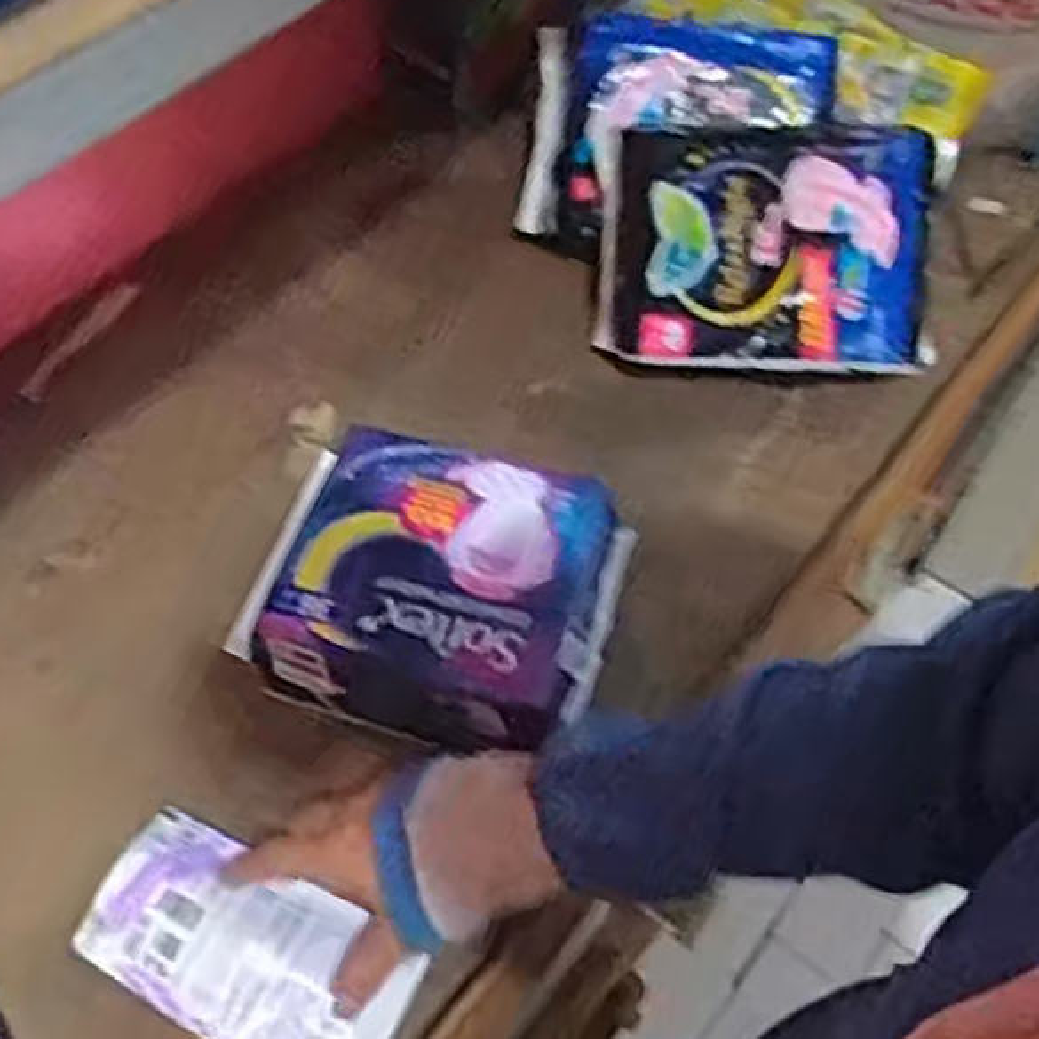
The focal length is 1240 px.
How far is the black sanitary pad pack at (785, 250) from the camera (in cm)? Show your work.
Edge pixels: (597, 255), (929, 255)
True size ≈ 21.0 cm
Size in the image = 929 - 597 = 332 px
Depth = focal length × true size / size in the image = 1240 × 21.0 / 332 = 78.4 cm
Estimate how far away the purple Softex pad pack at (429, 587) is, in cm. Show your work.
Edge pixels: (257, 574), (604, 665)
True size ≈ 19.6 cm
Size in the image = √((604 - 257)² + (665 - 574)²) = 359 px
Depth = focal length × true size / size in the image = 1240 × 19.6 / 359 = 67.7 cm
